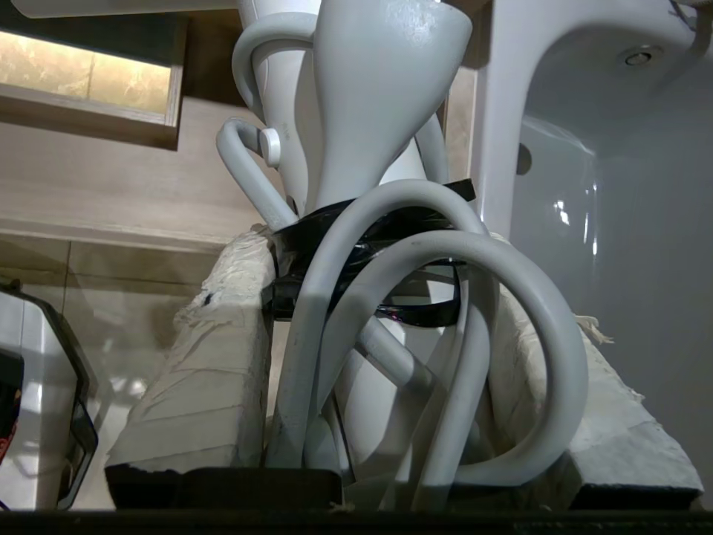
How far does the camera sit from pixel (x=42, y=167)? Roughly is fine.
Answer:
0.75 metres
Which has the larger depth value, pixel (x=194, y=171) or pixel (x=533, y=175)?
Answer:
pixel (x=533, y=175)
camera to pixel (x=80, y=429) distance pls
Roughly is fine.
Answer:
0.84 metres
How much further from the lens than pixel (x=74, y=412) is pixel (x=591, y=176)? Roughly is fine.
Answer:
0.36 metres
